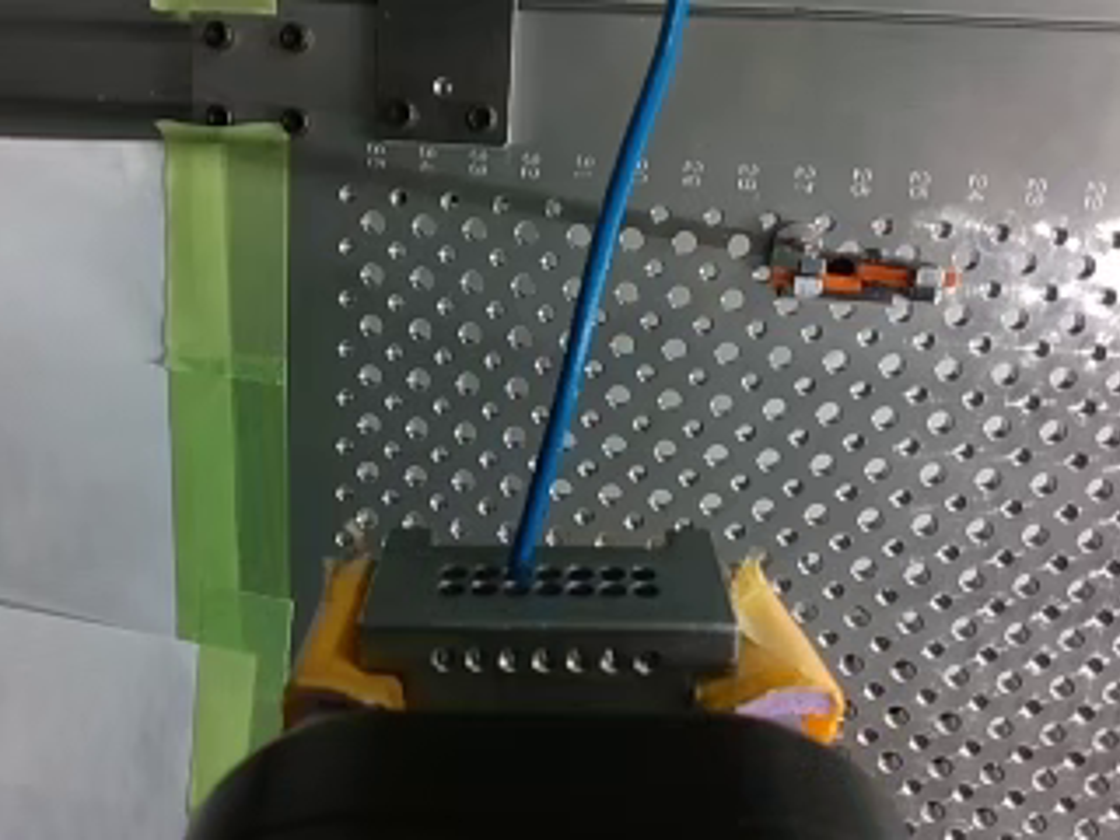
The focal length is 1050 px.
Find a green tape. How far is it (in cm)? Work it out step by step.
Pixel: (225, 162)
Edges: (174, 465), (286, 463)
Span in pixels = sqrt((286 - 174)^2 + (465 - 463)^2) = 112 px
True span: about 4.8 cm
Depth = focal length * true span / span in pixels = 1050 * 4.8 / 112 = 45.0 cm
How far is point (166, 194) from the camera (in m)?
0.417
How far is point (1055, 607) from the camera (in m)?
0.410
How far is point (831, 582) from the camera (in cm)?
41.7
